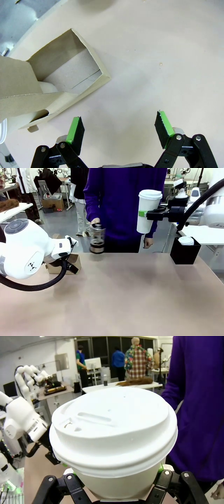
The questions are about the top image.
Which has the lower depth value, the spot at pixel <176, 145> or the spot at pixel <181, 19>?
=> The spot at pixel <176, 145>.
whats closer to the camera the spot at pixel <17, 45> or the spot at pixel <97, 150>
=> The spot at pixel <97, 150>.
How long would a straight line from the brown cardboard carrier at <66, 75> to the spot at pixel <109, 94> be?
=> 10.2cm.
